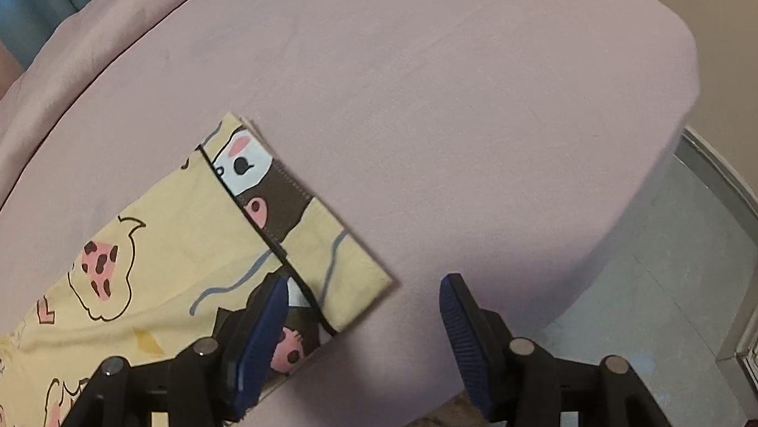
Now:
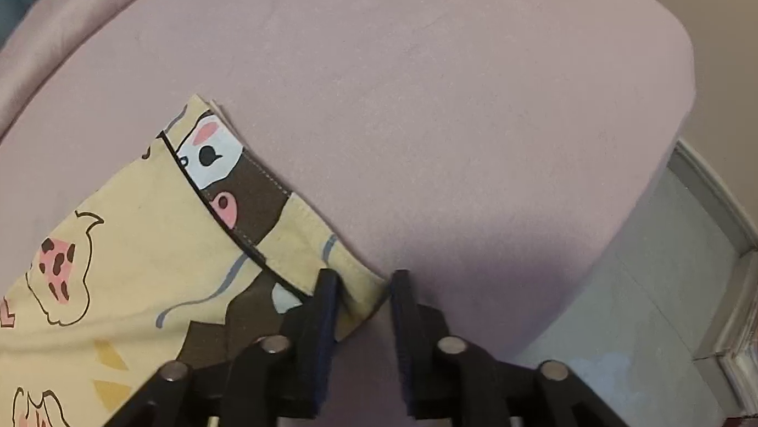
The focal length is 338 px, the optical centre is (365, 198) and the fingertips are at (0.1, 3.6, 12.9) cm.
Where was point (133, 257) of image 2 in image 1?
[175, 252]
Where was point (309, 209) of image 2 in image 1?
[326, 211]
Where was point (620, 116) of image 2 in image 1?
[615, 119]
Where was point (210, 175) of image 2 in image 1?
[243, 183]
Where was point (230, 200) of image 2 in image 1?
[262, 204]
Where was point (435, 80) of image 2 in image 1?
[441, 93]
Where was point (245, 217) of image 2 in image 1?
[273, 218]
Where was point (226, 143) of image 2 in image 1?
[257, 154]
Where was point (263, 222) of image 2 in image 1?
[287, 223]
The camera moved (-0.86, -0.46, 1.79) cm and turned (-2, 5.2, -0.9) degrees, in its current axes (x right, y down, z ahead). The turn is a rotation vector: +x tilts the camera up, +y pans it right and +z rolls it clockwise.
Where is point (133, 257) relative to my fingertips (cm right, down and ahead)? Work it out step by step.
Match in image 1: (175, 252)
Lens distortion: too large to triangulate
Depth by eye ≈ 14.1 cm
Right of the camera ≈ -11.9 cm
Down from the camera ≈ 3.0 cm
Offset = (right, down, depth) − fingertips = (-11.9, 3.0, 14.1) − (0.1, 3.6, 12.9) = (-12.0, -0.6, 1.2) cm
Is that point where the fingertips would close? no
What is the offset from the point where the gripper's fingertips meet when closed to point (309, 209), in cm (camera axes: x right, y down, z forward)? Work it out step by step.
Match in image 1: (326, 211)
Lens distortion: too large to triangulate
Depth by eye ≈ 14.0 cm
Right of the camera = (x − centre x) × depth / focal length = (309 − 365) × 14.0 / 338 = -2.3 cm
Down from the camera = (y − centre y) × depth / focal length = (209 − 198) × 14.0 / 338 = 0.5 cm
Offset = (right, down, depth) − fingertips = (-2.3, 0.5, 14.0) − (0.1, 3.6, 12.9) = (-2.4, -3.1, 1.1) cm
Is that point where the fingertips would close? no
